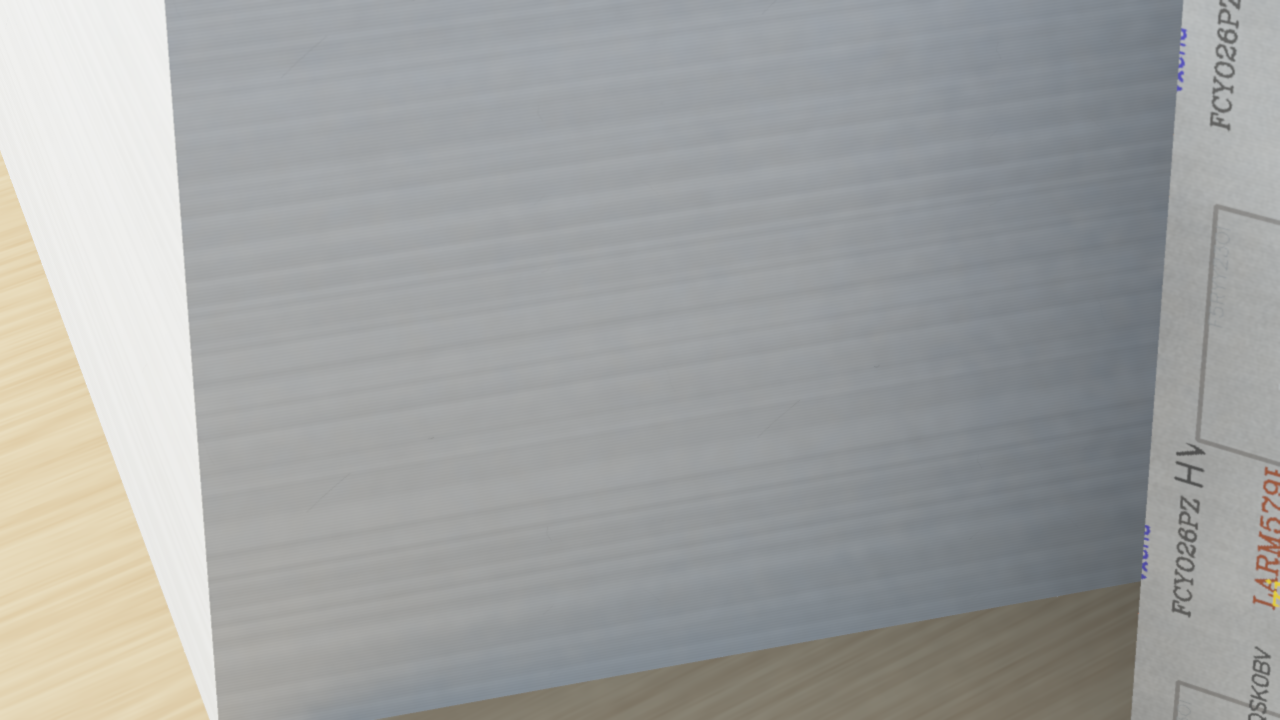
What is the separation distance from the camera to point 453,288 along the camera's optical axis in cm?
63.9

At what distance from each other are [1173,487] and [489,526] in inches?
4.98

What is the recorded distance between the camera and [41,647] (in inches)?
27.51

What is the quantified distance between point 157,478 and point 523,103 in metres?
0.122

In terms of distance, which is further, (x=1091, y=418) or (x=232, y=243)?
(x=1091, y=418)

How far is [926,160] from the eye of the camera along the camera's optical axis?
2.152 feet

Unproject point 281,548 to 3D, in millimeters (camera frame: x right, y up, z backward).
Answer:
(-65, -34, -653)

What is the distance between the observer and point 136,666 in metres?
0.693

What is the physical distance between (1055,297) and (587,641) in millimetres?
109

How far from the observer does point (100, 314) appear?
74.6 centimetres

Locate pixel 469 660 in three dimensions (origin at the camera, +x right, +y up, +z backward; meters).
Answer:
(-0.032, -0.056, -0.677)

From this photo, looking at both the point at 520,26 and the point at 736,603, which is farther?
the point at 736,603

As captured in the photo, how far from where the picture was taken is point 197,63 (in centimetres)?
60.4

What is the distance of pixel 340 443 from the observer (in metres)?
0.646

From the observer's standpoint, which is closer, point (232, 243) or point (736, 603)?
point (232, 243)

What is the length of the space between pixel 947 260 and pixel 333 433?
0.387 feet

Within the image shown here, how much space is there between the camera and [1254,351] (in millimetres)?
604

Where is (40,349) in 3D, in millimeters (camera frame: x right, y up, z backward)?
(-133, 2, -803)

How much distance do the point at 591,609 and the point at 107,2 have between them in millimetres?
144

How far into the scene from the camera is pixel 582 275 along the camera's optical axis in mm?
645

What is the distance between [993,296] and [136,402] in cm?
17.0
